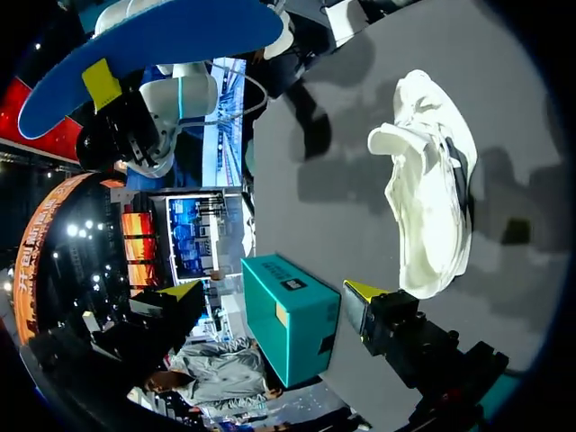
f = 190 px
Operator: Is the spot at (149, 265) nearer the camera than the spot at (436, 261), or is it the reverse?
Robot: The spot at (436, 261)
Operator: Estimate how far from the lens the spot at (292, 356) is.
Robot: ~14.1 inches
Operator: How far from the camera would you say the spot at (293, 327) is?
Robot: ~13.8 inches
Operator: The spot at (149, 263) closer than the spot at (400, 343)?
Robot: Nope
Operator: Please tell me the depth of the spot at (360, 138) as seen from the camera.
Robot: ~13.1 inches
Operator: How far apart are the spot at (400, 343) and the spot at (360, 138) in real space, point to point?
Robot: ~14.4 inches
Operator: How much distance lies between the spot at (293, 327) and the spot at (436, 261), point to point?
Robot: ~12.1 inches
